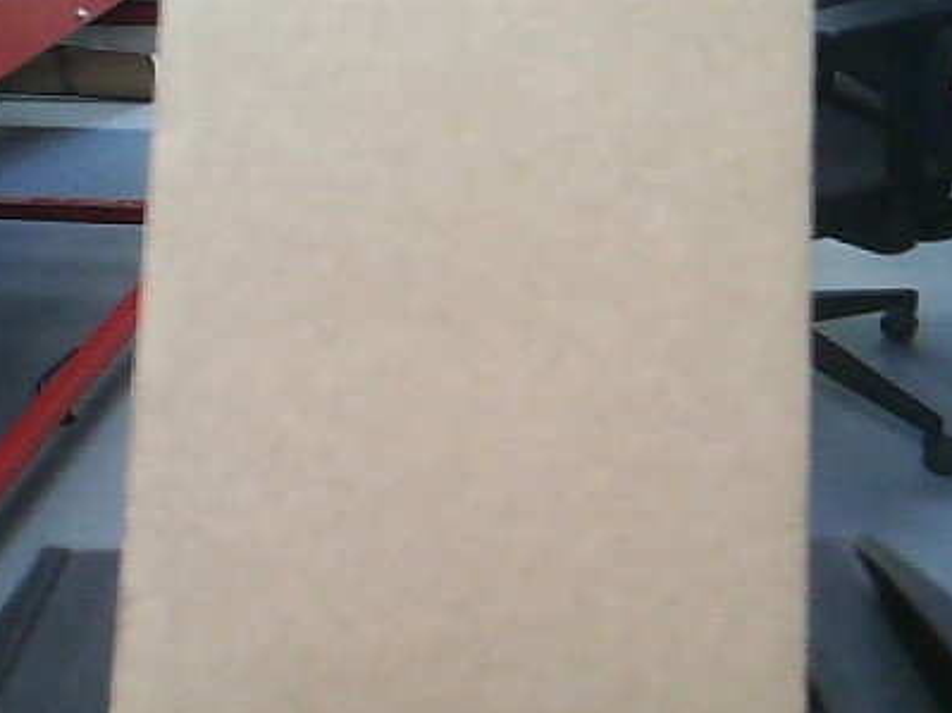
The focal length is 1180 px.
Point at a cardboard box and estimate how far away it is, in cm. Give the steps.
Location: (466, 342)
Endpoints: (138, 334), (806, 342)
Size in the image = sqrt((806 - 138)^2 + (342 - 334)^2) = 668 px
Physical size ≈ 4.6 cm
Distance = focal length * physical size / size in the image = 1180 * 4.6 / 668 = 8.1 cm
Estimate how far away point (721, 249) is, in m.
0.08
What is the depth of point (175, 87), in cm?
8.4
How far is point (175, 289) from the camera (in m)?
0.08
